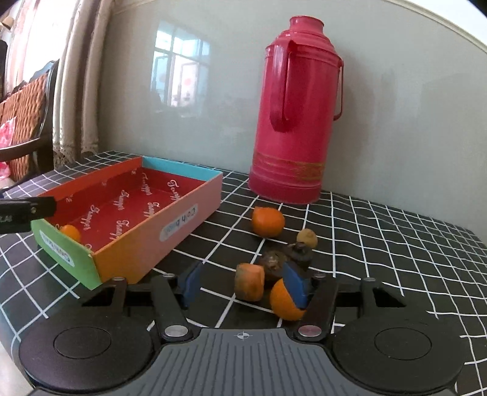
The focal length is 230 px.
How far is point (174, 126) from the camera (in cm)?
59.2
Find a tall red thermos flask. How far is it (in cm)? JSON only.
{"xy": [303, 65], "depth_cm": 30.7}
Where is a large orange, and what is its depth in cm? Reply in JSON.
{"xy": [268, 220], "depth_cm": 28.1}
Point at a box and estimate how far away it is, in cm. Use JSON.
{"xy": [132, 209], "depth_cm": 31.7}
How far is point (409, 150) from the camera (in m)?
0.42
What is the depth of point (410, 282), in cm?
22.4
